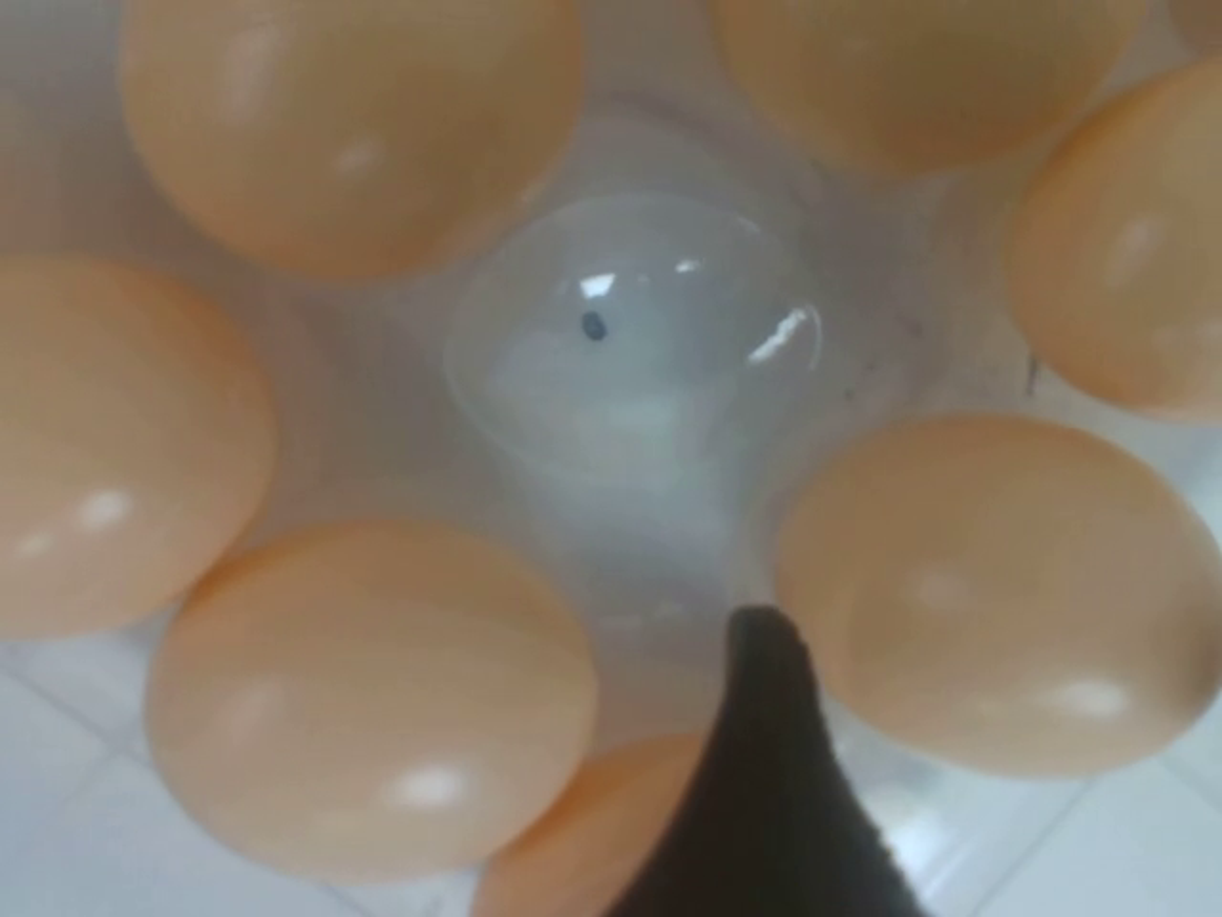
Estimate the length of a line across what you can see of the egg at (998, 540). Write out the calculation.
Real size: about 4.1 cm
Edge pixels: (998, 415), (998, 772)
Size in pixels = 772 - 415 = 357 px
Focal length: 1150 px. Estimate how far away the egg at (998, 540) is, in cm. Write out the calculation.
Distance from the camera = focal length * real size / size in pixels = 1150 * 4.1 / 357 = 13.2 cm
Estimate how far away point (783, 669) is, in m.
0.10
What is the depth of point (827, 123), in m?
0.12
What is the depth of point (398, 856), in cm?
13.0
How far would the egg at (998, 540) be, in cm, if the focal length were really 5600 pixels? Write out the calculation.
Distance from the camera = focal length * real size / size in pixels = 5600 * 4.1 / 357 = 64.3 cm
